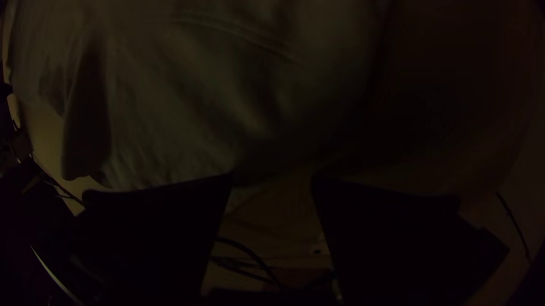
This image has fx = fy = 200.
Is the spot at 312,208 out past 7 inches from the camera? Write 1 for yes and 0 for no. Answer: 0
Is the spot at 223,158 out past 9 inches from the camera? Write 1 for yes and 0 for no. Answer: 0
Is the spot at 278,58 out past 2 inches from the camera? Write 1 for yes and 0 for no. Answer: 1
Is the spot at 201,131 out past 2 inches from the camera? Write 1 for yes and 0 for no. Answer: 1
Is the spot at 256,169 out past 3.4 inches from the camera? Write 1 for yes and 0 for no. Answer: 1
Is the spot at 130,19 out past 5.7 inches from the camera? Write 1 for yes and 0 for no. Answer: 0
